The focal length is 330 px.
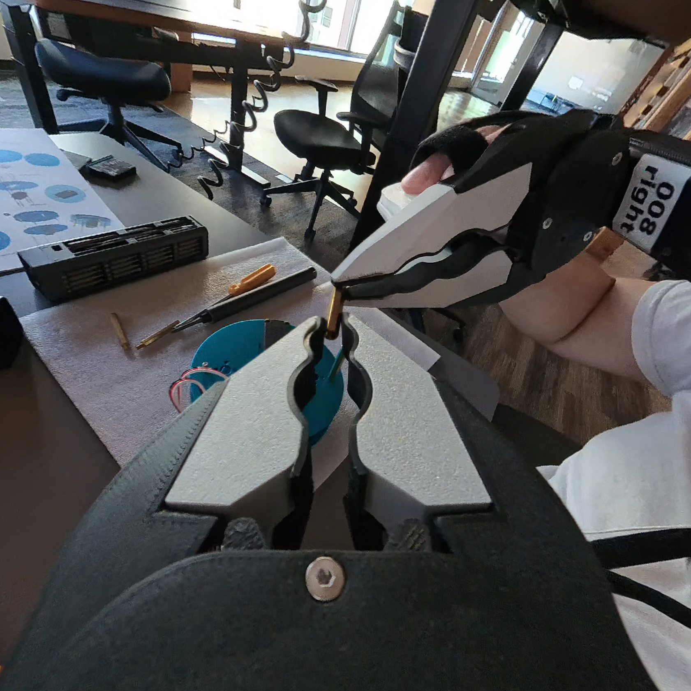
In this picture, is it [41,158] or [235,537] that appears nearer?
[235,537]

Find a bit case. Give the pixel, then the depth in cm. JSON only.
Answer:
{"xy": [115, 254], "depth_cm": 31.8}

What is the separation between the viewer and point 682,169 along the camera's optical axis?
14.8 cm

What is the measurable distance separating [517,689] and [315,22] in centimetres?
622.0

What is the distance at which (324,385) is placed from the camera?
27.2cm

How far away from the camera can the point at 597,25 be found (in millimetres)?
1129

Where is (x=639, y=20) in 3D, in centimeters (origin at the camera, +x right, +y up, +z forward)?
(82.9, 92.1, 97.4)

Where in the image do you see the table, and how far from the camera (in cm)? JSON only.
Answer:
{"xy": [13, 432], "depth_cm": 22.1}

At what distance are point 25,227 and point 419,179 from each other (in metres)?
0.426

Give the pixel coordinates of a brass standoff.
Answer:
[334, 311]

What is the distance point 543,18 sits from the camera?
3.920 feet

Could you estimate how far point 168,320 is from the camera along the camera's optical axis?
321mm

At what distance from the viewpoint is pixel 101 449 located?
0.230 m

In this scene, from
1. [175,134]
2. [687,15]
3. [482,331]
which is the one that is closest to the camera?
[687,15]

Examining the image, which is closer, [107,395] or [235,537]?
[235,537]

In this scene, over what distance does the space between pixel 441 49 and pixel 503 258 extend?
1.998 ft

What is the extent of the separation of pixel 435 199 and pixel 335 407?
0.168 metres

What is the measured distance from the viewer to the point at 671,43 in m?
1.108

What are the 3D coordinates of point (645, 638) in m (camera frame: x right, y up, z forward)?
(0.166, -0.163, 0.189)

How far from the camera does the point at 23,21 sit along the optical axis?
3.447 feet
